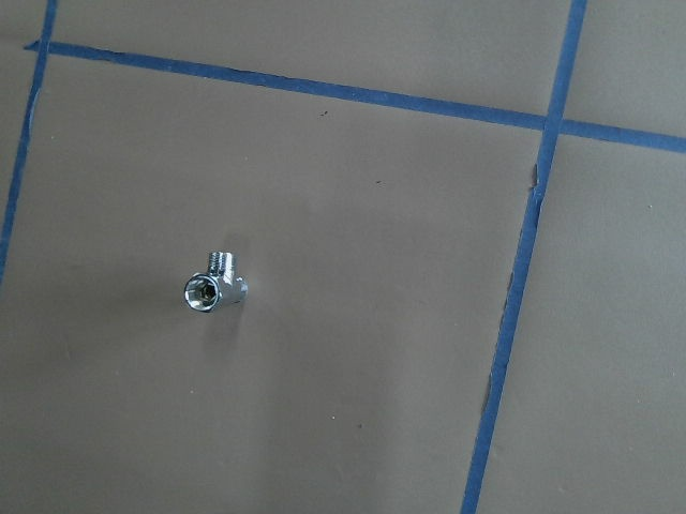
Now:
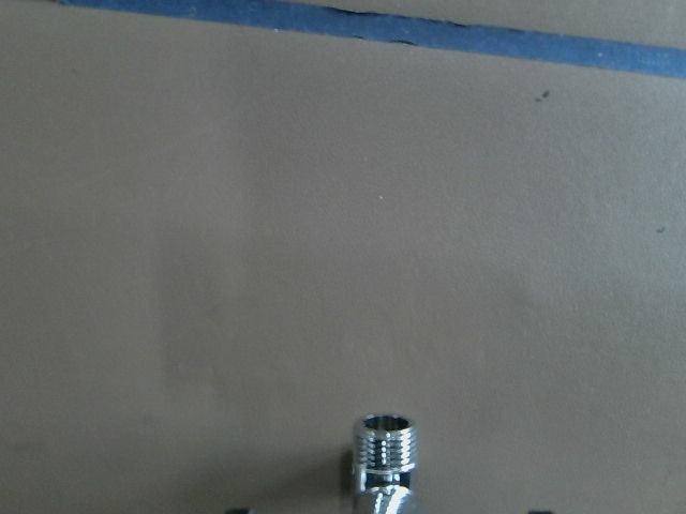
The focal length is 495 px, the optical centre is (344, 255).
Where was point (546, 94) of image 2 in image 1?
[326, 112]
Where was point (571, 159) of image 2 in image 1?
[336, 144]
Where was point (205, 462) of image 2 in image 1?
[155, 279]
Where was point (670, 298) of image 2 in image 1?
[381, 216]
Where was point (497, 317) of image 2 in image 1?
[296, 219]
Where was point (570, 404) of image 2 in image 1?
[328, 266]
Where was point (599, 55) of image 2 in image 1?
[353, 94]
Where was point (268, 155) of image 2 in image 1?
[196, 135]
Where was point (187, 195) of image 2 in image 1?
[159, 152]
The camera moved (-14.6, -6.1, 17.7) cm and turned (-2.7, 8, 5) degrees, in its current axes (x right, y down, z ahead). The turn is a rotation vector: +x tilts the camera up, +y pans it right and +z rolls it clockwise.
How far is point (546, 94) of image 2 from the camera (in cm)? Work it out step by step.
Match in image 1: (326, 112)
Lens distortion: small
Without the rotation = (326, 112) rotated by (2.7, -8, -5) degrees = (241, 89)
Parallax in x = 241 - 546 = -305 px
Pixels from centre = 241 - 344 = -103 px
Depth = (focal length * move right - pixels from centre * move ahead) / parallax = (495 * (-14.6) - (-103) * 17.7) / (-305) = (-7227 - (-1823.1)) / (-305) = -5403.9 / (-305) = 17.7 cm
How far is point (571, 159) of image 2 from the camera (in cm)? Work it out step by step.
Match in image 1: (336, 144)
Lens distortion: small
Without the rotation = (336, 144) rotated by (2.7, -8, -5) degrees = (255, 122)
Parallax in x = 255 - 571 = -316 px
Pixels from centre = 255 - 344 = -89 px
Depth = (focal length * move right - pixels from centre * move ahead) / parallax = (495 * (-14.6) - (-89) * 17.7) / (-316) = (-7227 - (-1575.3)) / (-316) = -5651.7 / (-316) = 17.9 cm
